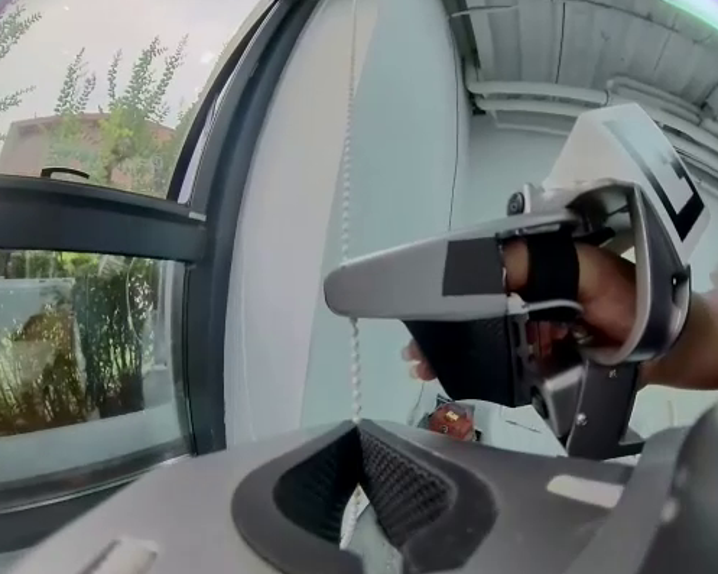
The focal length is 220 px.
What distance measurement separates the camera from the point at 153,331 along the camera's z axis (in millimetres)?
399

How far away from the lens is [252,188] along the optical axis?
0.364m

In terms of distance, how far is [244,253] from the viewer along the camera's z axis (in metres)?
0.358

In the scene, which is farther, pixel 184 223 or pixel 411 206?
pixel 411 206

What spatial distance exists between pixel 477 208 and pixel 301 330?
1.668m

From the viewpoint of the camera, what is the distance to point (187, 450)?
16.10 inches

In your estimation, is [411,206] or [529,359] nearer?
[529,359]

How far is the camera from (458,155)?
0.963 m

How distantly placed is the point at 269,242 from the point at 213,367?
0.278 m

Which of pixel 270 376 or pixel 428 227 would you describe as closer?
pixel 270 376

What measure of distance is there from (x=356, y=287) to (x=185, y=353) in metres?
0.542

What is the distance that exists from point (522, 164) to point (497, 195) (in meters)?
0.360

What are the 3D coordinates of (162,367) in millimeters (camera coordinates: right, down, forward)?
(-499, 190, 413)

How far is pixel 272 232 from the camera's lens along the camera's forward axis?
32.0 cm

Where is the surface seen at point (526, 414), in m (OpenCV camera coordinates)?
(0.981, 0.706, 0.945)

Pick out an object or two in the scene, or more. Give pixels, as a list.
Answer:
- chain (345,224)

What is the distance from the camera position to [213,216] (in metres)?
0.358

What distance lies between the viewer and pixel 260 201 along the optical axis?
0.344 m
